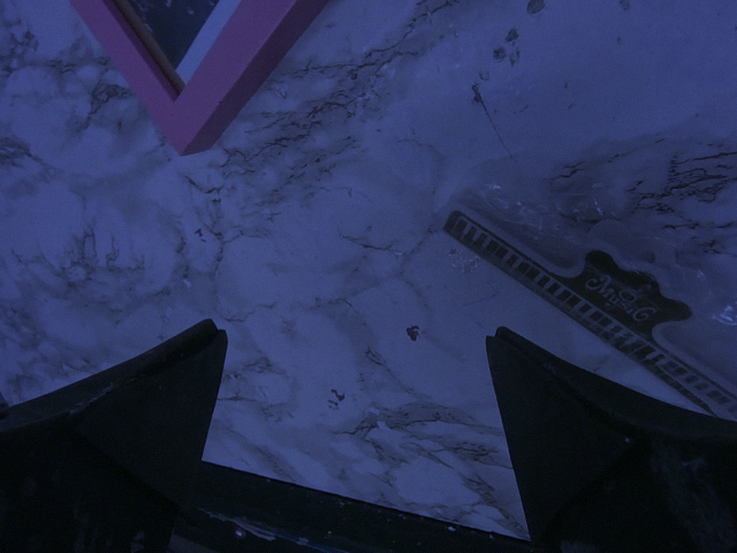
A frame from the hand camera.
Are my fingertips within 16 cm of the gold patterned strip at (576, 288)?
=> yep
